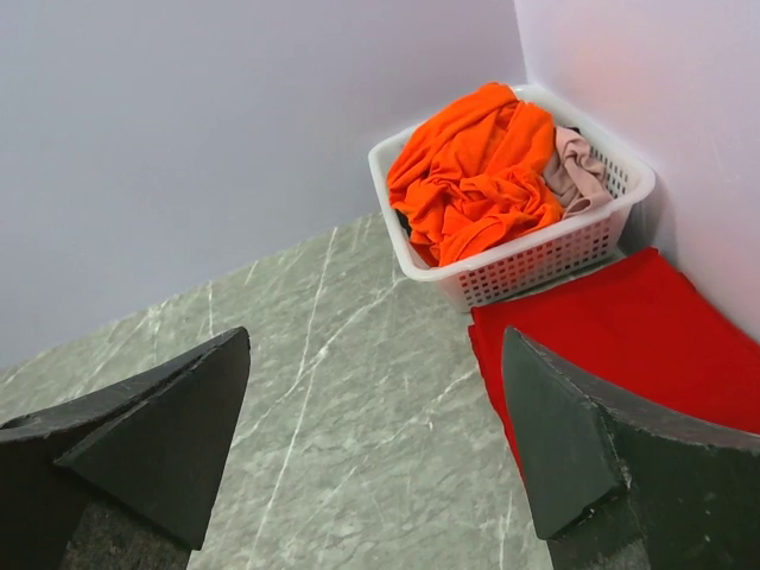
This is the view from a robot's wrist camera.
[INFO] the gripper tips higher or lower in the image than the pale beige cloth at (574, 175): lower
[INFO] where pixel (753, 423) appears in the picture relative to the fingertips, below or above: below
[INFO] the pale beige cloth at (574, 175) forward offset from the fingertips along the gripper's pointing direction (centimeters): 33.2
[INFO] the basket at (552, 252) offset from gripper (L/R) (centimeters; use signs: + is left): -16.9
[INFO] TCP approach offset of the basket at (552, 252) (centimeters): 24.8
